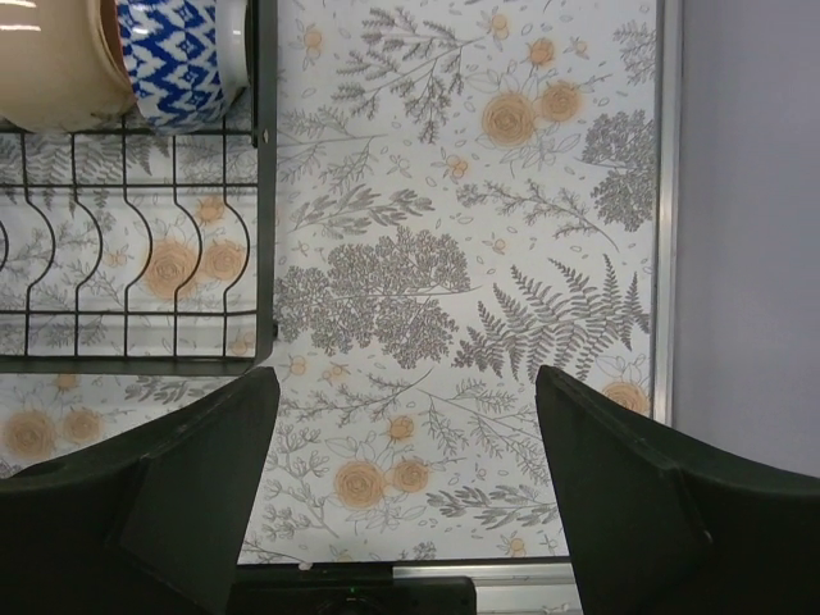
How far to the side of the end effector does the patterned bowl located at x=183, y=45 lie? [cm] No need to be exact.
12 cm to the left
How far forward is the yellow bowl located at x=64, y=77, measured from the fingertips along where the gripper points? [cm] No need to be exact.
About 20 cm
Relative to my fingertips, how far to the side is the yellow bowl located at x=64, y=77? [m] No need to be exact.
0.19 m to the left
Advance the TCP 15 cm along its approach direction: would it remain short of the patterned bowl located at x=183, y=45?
Yes
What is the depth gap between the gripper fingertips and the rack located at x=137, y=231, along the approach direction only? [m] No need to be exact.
About 0.21 m
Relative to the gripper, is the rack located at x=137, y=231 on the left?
Yes
